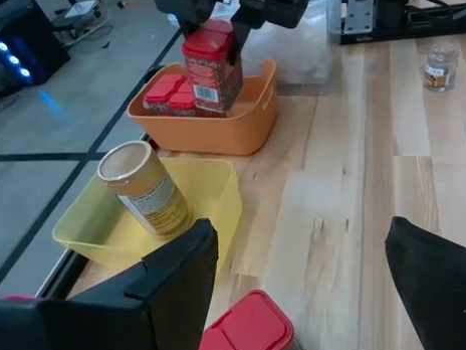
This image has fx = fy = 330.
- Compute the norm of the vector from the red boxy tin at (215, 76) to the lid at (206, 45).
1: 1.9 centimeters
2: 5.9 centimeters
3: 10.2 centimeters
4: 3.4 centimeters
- 4
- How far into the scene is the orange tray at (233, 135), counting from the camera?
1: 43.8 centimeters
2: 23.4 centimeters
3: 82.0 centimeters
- 1
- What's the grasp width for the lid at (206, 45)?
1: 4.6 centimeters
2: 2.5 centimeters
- 1
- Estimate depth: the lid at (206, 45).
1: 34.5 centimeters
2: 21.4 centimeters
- 1
